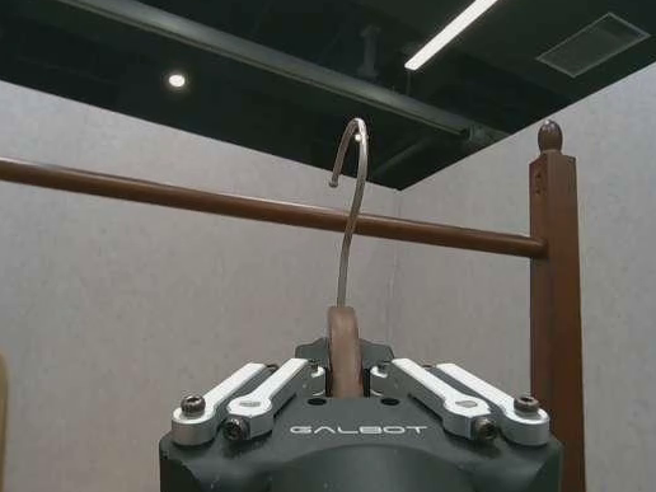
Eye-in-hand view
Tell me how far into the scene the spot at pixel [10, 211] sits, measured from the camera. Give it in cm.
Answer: About 153.9 cm
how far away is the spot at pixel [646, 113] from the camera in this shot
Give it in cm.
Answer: About 105.4 cm
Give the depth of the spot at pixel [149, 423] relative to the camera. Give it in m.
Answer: About 1.543 m
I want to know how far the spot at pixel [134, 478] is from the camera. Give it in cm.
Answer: About 149.1 cm
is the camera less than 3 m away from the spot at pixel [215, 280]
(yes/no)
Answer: Yes
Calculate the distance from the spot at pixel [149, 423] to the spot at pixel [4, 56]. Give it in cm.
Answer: About 271.3 cm
